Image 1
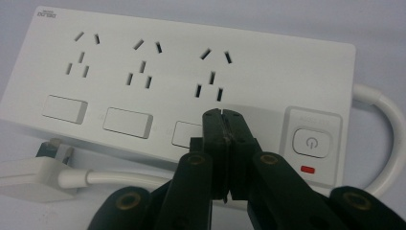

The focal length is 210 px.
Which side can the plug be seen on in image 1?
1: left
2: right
1
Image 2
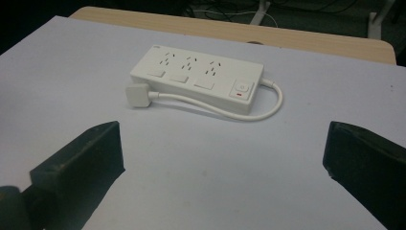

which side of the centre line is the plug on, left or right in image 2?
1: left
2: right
1
